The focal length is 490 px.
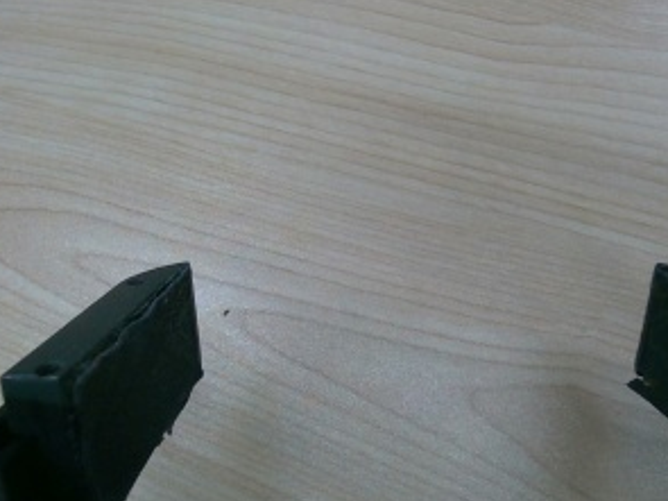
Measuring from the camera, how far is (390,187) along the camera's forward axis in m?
0.136

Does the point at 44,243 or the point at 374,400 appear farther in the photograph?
the point at 44,243

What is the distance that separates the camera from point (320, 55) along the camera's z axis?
0.163m

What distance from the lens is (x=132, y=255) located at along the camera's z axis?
0.134 m

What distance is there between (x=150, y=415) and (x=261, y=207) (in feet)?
0.236

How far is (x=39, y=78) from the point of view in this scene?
0.170 meters

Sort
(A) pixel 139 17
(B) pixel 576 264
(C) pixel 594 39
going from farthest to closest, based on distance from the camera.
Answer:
(A) pixel 139 17 → (C) pixel 594 39 → (B) pixel 576 264

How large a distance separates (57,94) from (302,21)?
83 mm

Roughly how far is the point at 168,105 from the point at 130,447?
11.6 centimetres

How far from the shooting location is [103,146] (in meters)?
0.153

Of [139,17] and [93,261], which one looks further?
[139,17]

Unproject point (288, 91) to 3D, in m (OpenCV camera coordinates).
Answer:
(-0.014, -0.050, 0.156)

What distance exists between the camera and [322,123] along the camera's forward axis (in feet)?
0.488

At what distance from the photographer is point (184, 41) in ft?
0.563

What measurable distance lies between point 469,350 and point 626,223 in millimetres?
55

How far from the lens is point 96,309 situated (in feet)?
0.242

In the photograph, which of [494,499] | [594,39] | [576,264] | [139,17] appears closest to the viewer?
[494,499]

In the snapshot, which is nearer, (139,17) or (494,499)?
(494,499)

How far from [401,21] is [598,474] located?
14.7cm

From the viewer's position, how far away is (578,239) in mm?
122

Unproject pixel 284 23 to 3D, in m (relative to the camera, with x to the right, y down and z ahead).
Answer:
(-0.017, -0.079, 0.172)

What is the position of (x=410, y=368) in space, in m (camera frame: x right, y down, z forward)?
(0.018, 0.027, 0.112)

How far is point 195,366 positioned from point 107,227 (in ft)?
0.214
